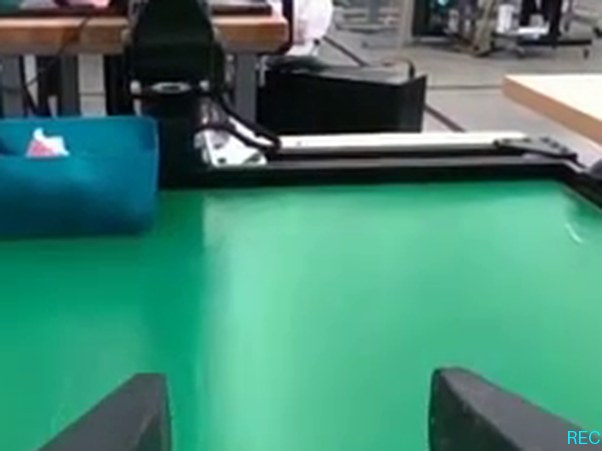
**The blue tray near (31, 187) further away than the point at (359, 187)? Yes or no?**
no

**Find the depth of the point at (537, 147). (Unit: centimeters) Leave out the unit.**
89.9

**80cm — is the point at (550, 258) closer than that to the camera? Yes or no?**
yes

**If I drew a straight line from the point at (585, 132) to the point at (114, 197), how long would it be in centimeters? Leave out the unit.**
60.2

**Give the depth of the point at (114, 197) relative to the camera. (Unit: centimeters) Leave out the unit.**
65.7

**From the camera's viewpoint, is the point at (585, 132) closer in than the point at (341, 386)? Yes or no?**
no

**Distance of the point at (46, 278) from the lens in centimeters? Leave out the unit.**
58.2

